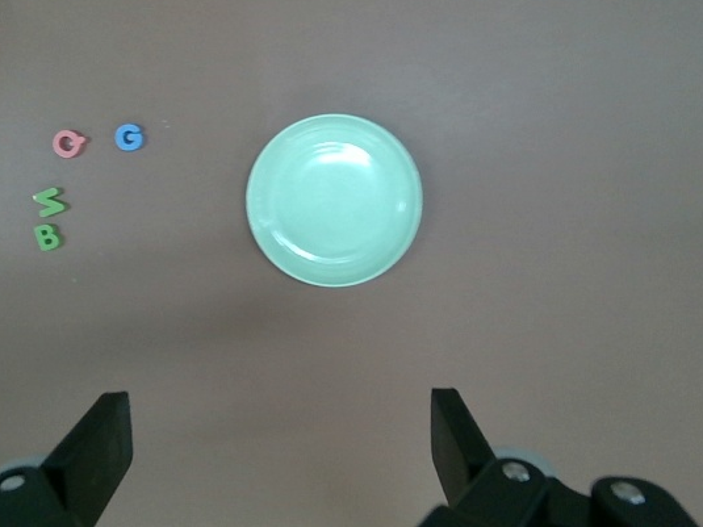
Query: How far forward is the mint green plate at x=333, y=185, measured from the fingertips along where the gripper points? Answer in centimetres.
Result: 43.9 cm
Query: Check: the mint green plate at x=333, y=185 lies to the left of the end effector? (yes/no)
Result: no
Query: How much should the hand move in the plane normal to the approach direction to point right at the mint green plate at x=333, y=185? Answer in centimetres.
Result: right: 3.6 cm; up: 4.2 cm
